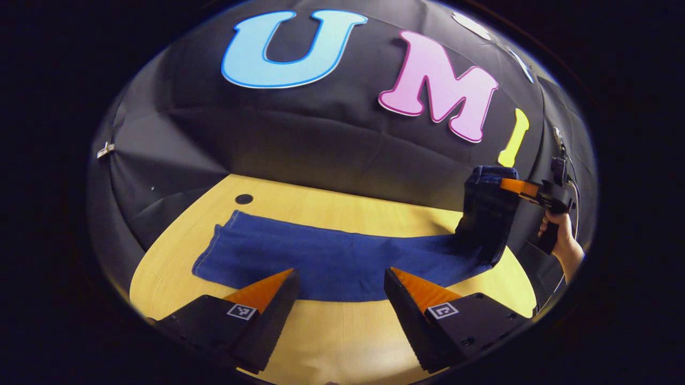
Operator: Taking depth into account, what's the distance between the jeans at (342, 259) and the spot at pixel (321, 276)?
Robot: 6.4 cm
Operator: Can you tell how far the jeans at (342, 259) is from the camera?
Robot: 32.3 cm
Operator: How much more distant from the viewpoint is the spot at pixel (385, 137) than the spot at pixel (306, 303)?
Robot: 17.0 cm
Operator: depth from camera for the spot at pixel (321, 276)
Robot: 27.6 cm
Operator: Need the farther of the spot at pixel (481, 156) and the spot at pixel (376, 89) from the camera.
Robot: the spot at pixel (481, 156)
Operator: What is the depth value of the spot at pixel (253, 281)?
Robot: 22.7 cm
Operator: For this image, determine the depth of the spot at pixel (393, 208).
Robot: 53.5 cm
